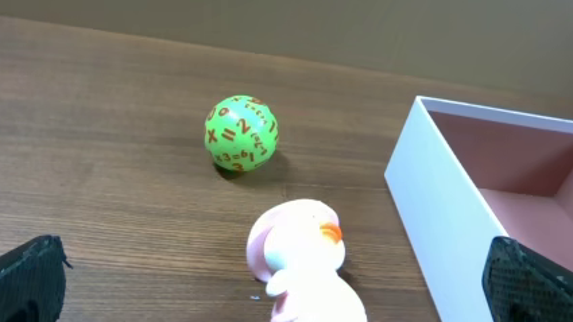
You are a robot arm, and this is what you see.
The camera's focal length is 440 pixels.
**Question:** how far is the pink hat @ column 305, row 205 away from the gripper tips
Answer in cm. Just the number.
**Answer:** 20.5

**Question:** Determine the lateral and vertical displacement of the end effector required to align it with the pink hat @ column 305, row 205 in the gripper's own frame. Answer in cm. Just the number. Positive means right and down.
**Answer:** 1.9, 12.0

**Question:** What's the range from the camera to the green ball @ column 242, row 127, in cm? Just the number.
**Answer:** 35.2

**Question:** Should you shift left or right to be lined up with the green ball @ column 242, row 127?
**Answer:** left

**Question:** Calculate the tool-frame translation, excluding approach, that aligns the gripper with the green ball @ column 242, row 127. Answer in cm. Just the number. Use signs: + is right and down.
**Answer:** -2.9, 10.0

